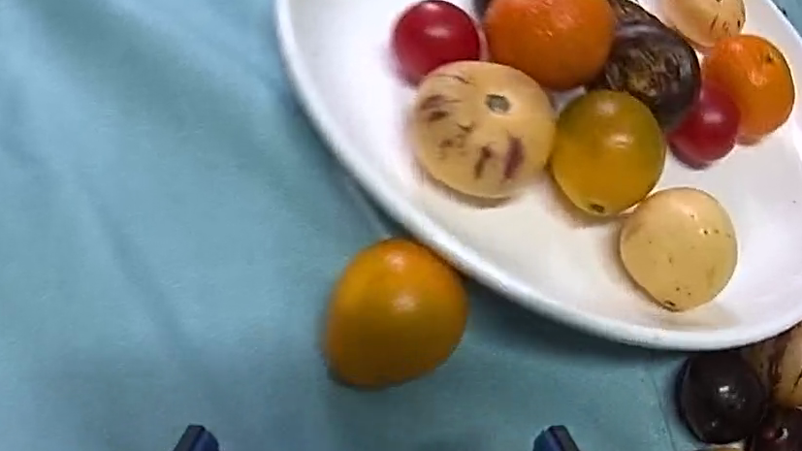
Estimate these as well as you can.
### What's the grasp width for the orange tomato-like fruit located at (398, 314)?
Somewhere near 0.037 m.

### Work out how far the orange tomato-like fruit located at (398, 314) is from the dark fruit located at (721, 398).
Best guess: 0.109 m.

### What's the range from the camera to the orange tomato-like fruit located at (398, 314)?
0.151 m or so.

